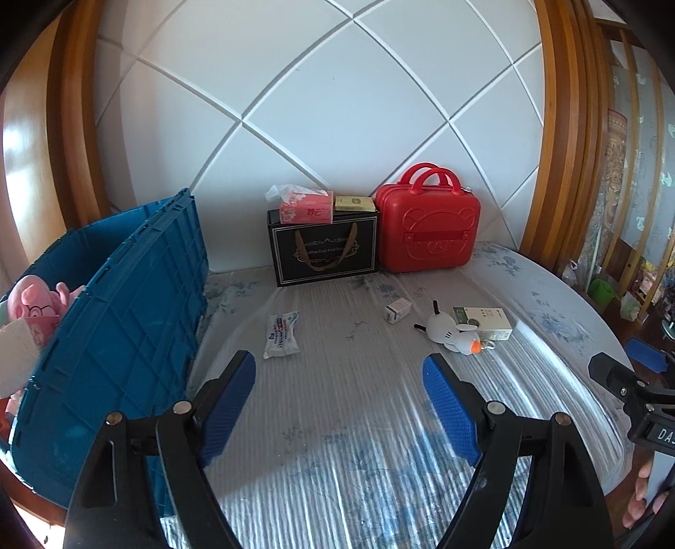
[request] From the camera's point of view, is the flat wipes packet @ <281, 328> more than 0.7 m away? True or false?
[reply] false
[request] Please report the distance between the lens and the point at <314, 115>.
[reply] approx. 0.573 m
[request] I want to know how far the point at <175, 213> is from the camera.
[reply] approx. 0.389 m
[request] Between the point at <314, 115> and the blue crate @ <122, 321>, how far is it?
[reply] approx. 0.635 m
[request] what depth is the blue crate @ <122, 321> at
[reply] approx. 0.211 m
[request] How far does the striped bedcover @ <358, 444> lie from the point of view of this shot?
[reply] approx. 0.356 m
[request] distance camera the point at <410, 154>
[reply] approx. 0.683 m
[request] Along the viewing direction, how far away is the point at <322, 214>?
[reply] approx. 0.566 m
